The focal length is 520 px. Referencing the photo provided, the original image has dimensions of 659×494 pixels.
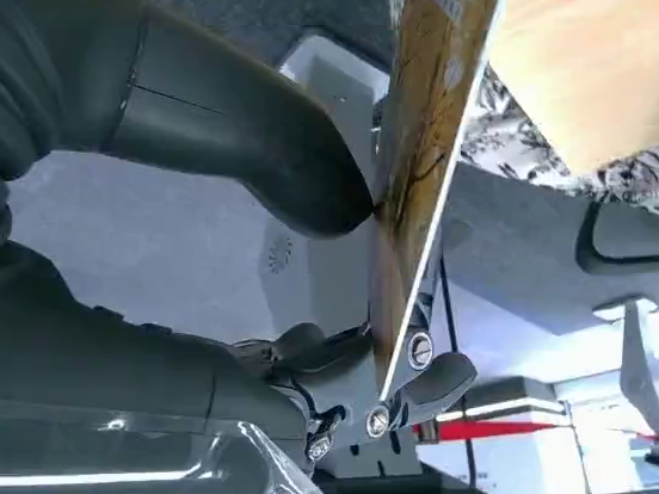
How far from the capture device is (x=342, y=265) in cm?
106.3

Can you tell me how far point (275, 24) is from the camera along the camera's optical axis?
116.4 cm

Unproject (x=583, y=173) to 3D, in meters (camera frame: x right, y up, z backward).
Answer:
(0.254, 0.074, -0.498)

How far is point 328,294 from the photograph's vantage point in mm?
1026

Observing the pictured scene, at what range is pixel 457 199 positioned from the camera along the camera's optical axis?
1898mm

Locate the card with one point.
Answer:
[431, 131]

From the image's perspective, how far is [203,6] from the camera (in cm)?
112.1

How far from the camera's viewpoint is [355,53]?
48.05 inches

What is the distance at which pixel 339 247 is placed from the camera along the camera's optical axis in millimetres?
1077

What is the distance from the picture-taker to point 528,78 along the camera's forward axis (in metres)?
0.379

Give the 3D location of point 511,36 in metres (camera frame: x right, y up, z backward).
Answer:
(0.125, 0.145, -0.344)
